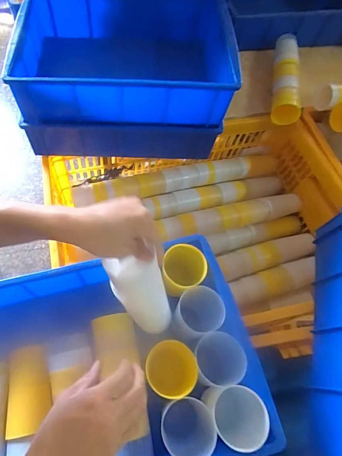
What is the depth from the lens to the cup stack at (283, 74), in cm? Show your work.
Opposite edges: (286, 34), (286, 125)
Physical size across the view ≈ 23.7 cm
Size in the image = 125 − 34 = 91 px
Focal length ≈ 300 px
Distance = focal length × physical size / size in the image = 300 × 23.7 / 91 = 78.1 cm
